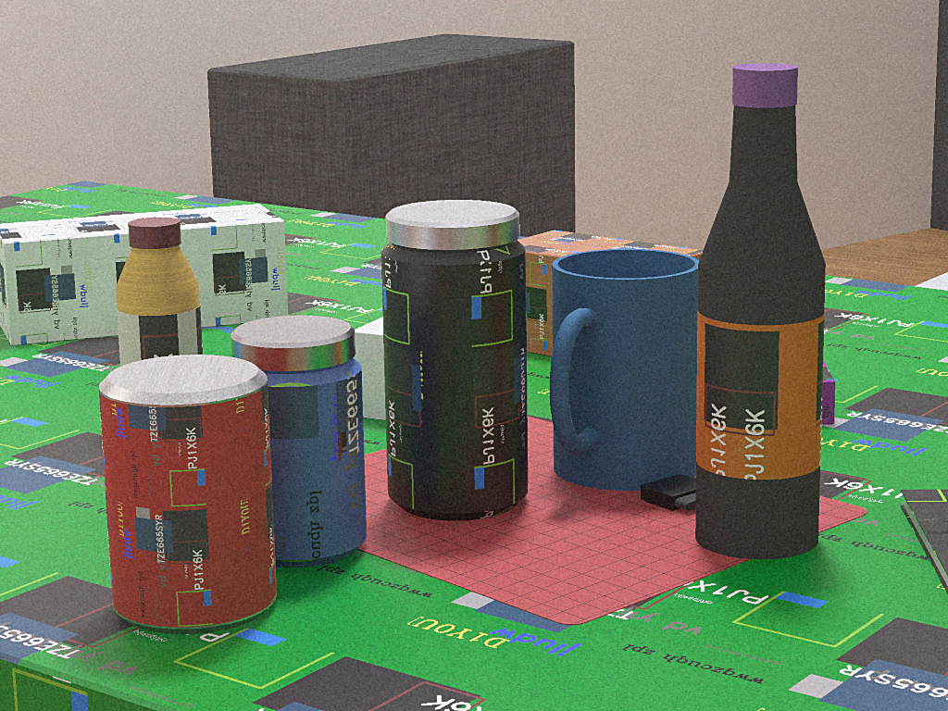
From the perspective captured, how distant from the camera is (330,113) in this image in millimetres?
2896

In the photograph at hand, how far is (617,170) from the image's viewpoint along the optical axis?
423.6cm

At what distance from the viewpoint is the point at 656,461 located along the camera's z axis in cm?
109.4

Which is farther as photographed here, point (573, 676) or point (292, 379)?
point (292, 379)

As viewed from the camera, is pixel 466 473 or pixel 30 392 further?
pixel 30 392

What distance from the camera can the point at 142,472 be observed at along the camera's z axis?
2.931 feet

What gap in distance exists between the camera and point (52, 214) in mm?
1911

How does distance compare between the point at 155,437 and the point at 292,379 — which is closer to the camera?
the point at 155,437

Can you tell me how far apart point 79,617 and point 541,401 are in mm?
409

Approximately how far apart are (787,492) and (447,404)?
0.173 meters

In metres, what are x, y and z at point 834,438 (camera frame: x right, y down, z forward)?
(0.206, 0.047, 1.183)

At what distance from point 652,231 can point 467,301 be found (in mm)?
3340

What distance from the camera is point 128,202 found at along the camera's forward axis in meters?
1.965

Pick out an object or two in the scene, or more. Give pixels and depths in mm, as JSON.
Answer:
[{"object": "box", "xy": [91, 256], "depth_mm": 1430}]

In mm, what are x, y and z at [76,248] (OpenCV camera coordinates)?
(-273, -73, 1425)

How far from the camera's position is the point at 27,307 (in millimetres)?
1424

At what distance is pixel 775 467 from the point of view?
980 millimetres

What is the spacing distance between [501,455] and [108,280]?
1.591 feet
